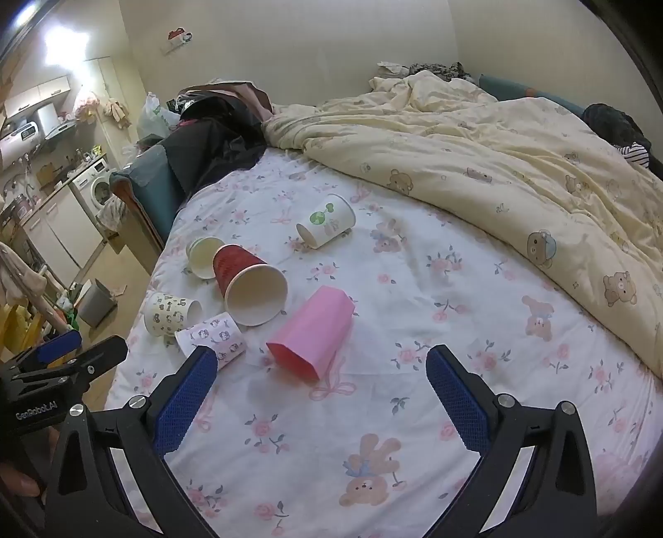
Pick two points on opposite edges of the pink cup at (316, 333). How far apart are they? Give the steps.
Real size: about 5.9 cm
Edge pixels: (295, 313), (336, 352)
Size in pixels = sqrt((336 - 295)^2 + (352 - 313)^2) = 57 px
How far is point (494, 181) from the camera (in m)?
0.35
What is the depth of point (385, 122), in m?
0.64
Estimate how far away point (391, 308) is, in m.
0.32
